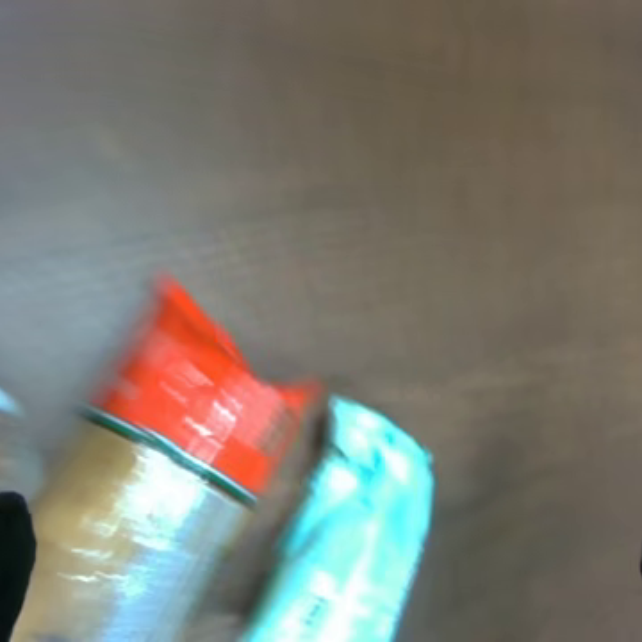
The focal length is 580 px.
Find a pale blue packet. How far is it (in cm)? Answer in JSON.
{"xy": [350, 546], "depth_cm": 27.2}
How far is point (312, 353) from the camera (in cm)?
31.2
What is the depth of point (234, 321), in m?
0.29
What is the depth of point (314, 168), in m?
0.33
